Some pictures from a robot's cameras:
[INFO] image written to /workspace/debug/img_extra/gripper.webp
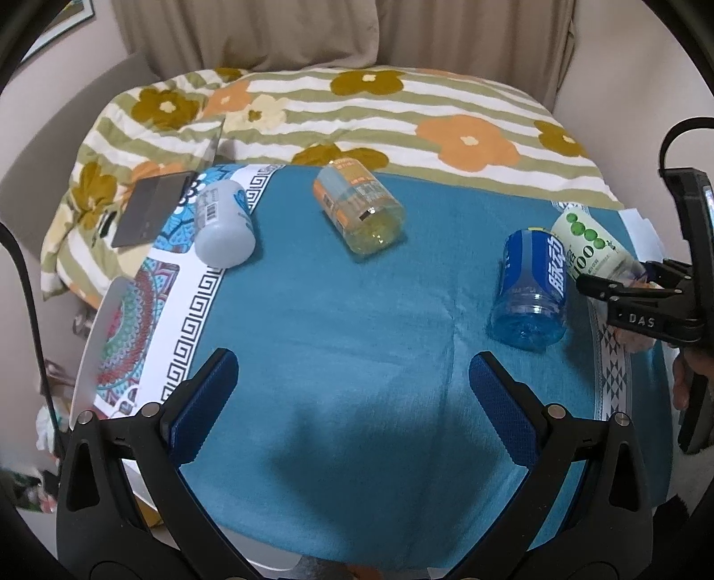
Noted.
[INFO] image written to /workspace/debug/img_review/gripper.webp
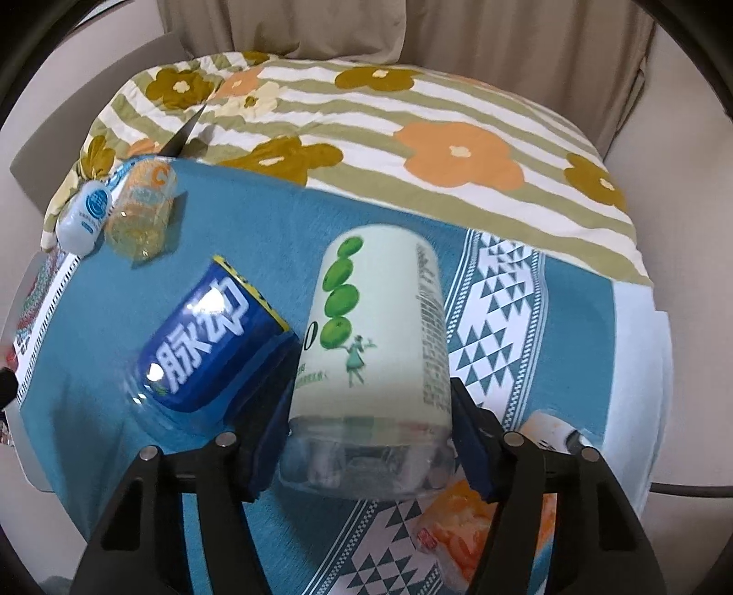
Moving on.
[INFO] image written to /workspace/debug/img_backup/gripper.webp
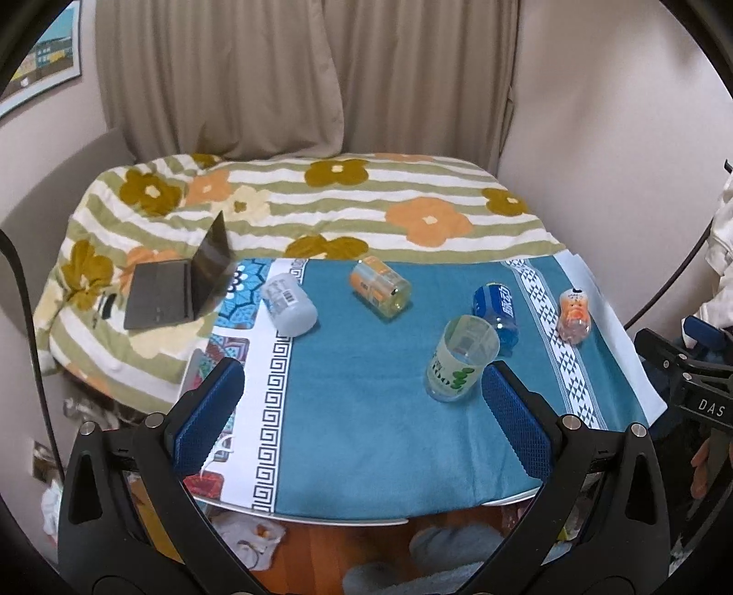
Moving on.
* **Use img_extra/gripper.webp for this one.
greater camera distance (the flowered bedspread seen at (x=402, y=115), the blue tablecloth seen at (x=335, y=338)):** the flowered bedspread
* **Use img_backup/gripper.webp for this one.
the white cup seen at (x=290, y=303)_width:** 5.8 centimeters
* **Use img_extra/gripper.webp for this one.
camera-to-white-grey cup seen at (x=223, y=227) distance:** 21.9 centimeters
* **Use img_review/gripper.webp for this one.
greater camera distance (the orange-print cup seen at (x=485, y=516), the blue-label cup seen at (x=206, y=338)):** the blue-label cup
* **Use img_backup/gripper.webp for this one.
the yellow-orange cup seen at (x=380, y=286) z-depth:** 38.9 centimeters
